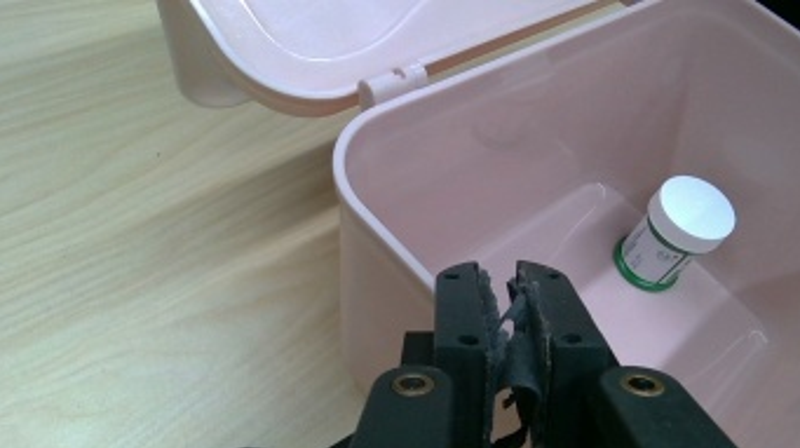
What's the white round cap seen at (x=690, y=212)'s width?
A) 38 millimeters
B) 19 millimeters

A

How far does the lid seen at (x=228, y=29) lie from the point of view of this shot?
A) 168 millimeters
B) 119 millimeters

A

